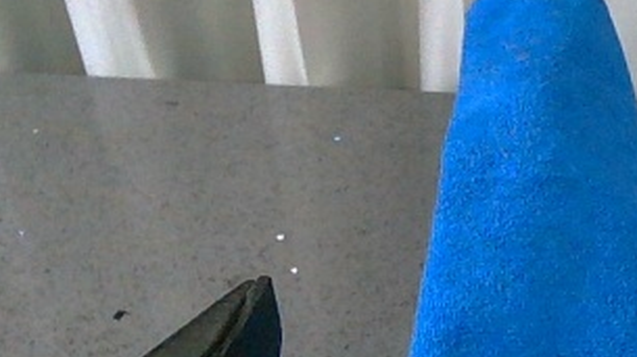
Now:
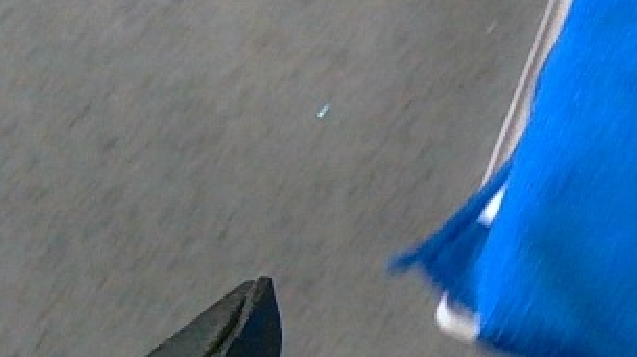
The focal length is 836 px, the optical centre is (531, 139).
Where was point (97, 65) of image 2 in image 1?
out of view
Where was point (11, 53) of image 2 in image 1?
out of view
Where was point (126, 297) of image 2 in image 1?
out of view
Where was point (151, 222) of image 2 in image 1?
out of view
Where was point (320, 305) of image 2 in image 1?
out of view
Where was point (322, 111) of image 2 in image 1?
out of view
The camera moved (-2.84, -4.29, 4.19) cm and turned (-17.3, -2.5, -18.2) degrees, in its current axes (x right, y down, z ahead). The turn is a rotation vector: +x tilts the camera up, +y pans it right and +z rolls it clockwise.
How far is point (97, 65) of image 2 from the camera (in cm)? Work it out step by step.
In image 1: out of view, so can't triangulate
Estimated depth: about 41.9 cm
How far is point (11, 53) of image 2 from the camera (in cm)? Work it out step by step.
In image 1: out of view, so can't triangulate
Estimated depth: about 41.2 cm
